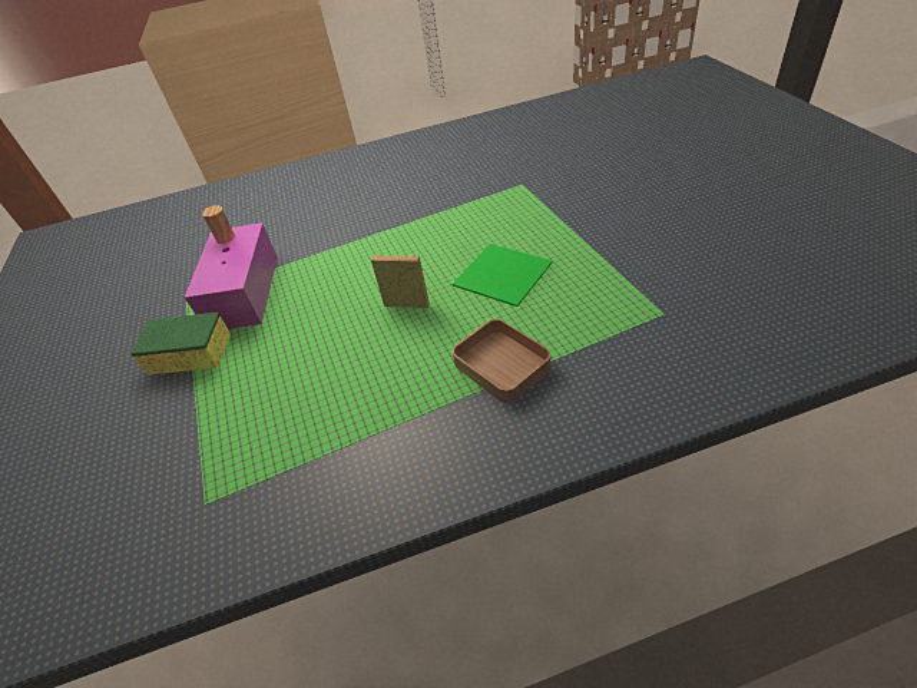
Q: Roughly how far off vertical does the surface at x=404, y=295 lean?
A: 0°
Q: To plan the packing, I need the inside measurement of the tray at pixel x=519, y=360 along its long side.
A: 8.9 centimetres
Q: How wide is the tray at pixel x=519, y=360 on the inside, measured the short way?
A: 7.2 centimetres
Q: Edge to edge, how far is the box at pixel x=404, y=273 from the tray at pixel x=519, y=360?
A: 9.3 centimetres
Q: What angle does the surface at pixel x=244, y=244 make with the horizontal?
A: 0°
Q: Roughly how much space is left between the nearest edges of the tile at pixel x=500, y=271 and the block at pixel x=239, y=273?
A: 25.7 centimetres
